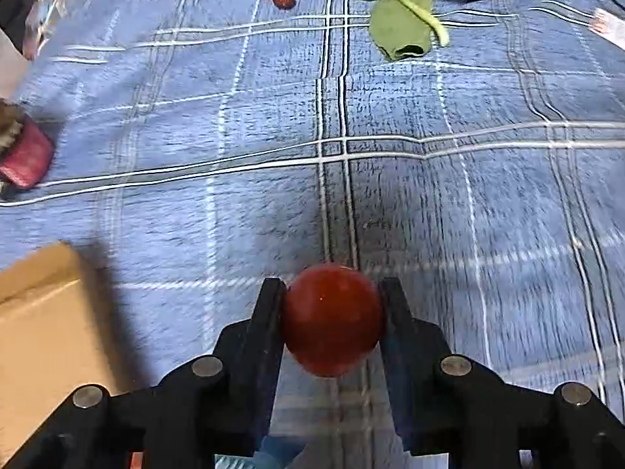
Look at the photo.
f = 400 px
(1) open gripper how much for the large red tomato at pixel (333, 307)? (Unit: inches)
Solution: roughly 1.1 inches
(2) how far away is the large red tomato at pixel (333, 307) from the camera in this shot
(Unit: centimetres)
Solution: roughly 10.0 centimetres
